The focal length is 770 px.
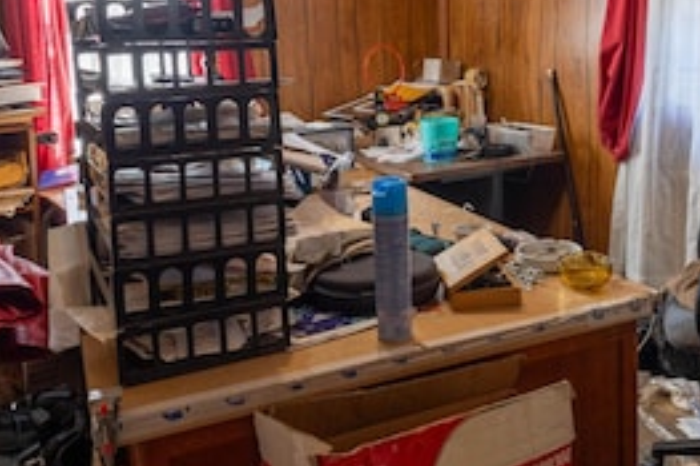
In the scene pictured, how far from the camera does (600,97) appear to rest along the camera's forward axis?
3092mm

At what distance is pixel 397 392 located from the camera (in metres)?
1.18

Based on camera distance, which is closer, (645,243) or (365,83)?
(645,243)

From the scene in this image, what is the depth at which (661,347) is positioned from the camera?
195 cm

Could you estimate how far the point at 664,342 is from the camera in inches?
76.1

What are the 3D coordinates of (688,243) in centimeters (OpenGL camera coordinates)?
(129, -4, -285)

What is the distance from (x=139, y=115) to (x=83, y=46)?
149 millimetres

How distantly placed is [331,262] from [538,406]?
48cm

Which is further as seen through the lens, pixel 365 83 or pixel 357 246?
pixel 365 83

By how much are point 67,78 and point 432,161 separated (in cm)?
152

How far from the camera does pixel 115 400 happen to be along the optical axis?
112 centimetres

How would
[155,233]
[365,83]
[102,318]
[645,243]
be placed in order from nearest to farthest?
1. [155,233]
2. [102,318]
3. [645,243]
4. [365,83]

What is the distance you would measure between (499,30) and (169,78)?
110 inches

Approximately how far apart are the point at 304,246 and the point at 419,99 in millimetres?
2339

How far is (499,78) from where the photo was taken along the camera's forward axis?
3.71 metres

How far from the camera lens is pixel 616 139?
303cm

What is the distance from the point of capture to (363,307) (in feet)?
4.47

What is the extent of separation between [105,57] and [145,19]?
0.08 metres

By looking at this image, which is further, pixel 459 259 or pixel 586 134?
pixel 586 134

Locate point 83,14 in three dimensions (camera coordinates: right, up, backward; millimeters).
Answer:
(-442, 372, -1310)

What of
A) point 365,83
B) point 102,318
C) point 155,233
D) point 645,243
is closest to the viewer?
point 155,233

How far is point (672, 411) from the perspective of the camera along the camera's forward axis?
2456 mm

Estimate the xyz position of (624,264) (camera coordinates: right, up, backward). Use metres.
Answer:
(1.13, -0.13, -3.12)
